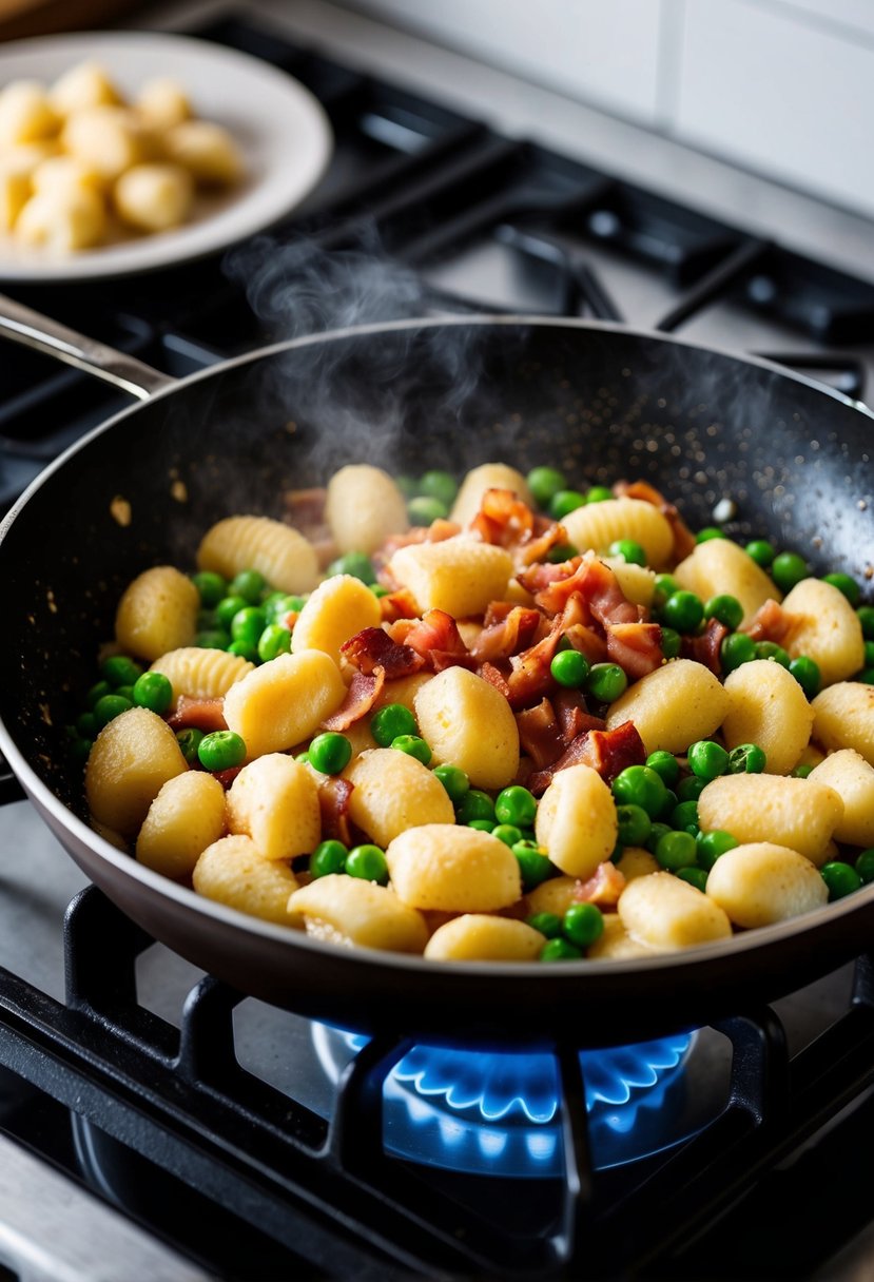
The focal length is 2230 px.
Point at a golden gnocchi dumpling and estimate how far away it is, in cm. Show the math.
Location: (773, 812)
Endpoints: (699, 799), (838, 822)
Apparent size = √((838 - 699)² + (822 - 799)²) = 141 px
Physical size ≈ 3.2 cm
Depth = focal length × physical size / apparent size = 2230 × 3.2 / 141 = 50.6 cm
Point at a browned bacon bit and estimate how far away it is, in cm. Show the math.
Location: (596, 755)
Endpoints: (528, 781), (641, 739)
Apparent size = √((641 - 528)² + (781 - 739)²) = 121 px
Physical size ≈ 2.9 cm
Depth = focal length × physical size / apparent size = 2230 × 2.9 / 121 = 53.4 cm
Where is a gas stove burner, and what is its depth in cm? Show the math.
Location: (523, 1103)
Endpoints: (326, 1072), (684, 1110)
Apparent size = √((684 - 326)² + (1110 - 1072)²) = 360 px
Physical size ≈ 8.1 cm
Depth = focal length × physical size / apparent size = 2230 × 8.1 / 360 = 50.2 cm
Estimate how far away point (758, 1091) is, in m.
0.483
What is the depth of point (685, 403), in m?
0.639
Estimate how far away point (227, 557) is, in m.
0.615
